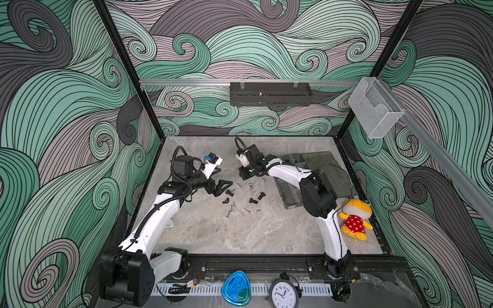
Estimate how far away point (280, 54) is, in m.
0.877
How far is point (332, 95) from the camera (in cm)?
105.0
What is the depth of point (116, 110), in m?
0.834
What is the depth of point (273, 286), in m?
0.683
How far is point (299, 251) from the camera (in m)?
0.798
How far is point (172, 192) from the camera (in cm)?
55.9
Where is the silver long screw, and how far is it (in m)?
(231, 205), 0.929 m
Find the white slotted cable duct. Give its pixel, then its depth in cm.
(262, 290), 71.0 cm
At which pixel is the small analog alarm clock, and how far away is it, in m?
(286, 292), 0.680 m
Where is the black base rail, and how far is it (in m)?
(370, 268), 0.768 m
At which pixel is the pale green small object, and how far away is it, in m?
(169, 224), 0.842 m
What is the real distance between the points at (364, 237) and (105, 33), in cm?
136.7
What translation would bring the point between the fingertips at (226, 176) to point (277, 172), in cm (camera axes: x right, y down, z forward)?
19.7, -2.8, -9.5
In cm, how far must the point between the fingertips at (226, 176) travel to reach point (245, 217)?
25.2
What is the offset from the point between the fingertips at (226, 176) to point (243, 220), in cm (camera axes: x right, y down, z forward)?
7.5, 22.2, 10.4
